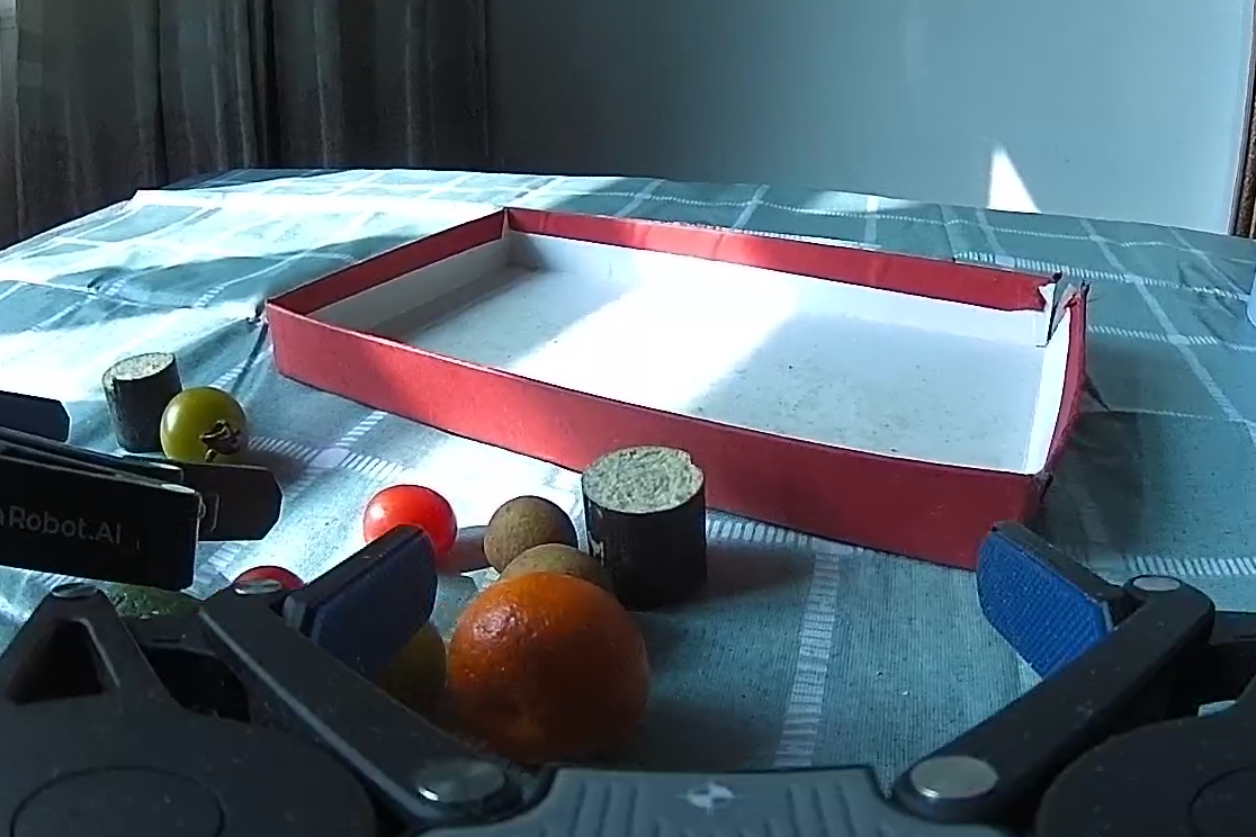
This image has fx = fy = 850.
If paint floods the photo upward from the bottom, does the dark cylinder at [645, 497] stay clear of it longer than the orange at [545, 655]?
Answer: yes
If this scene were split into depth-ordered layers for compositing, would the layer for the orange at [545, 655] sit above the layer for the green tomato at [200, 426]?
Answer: yes
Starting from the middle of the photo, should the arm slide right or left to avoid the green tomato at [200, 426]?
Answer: right
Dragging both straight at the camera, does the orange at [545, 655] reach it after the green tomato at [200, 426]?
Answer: no
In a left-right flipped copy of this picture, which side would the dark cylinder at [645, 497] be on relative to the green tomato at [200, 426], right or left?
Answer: left
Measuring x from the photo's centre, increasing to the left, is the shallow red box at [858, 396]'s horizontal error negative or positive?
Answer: negative
